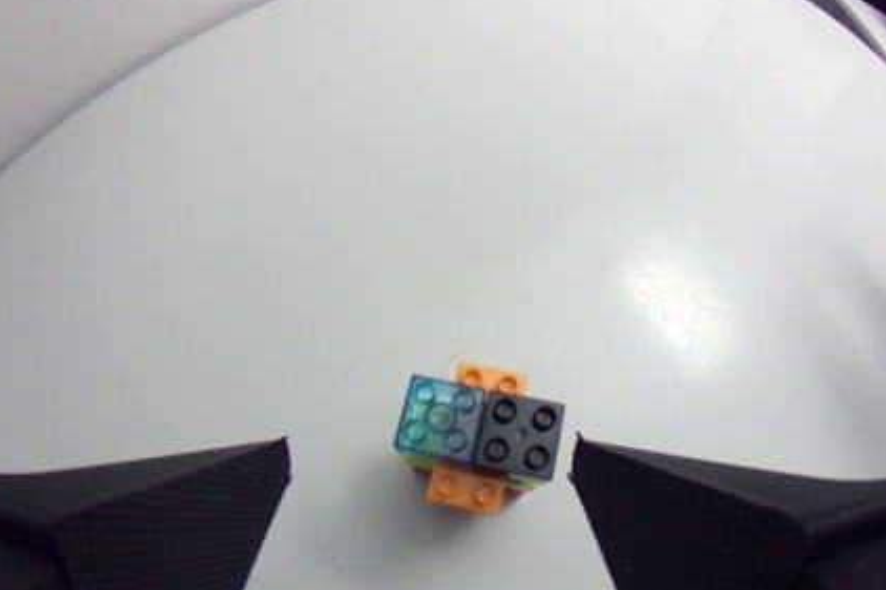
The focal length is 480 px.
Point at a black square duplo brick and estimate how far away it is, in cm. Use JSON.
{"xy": [521, 423], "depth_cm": 18.0}
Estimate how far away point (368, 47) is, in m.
0.436
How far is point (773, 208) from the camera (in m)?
0.330
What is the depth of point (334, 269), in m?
0.325
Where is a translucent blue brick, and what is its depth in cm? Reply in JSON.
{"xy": [441, 406], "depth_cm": 18.6}
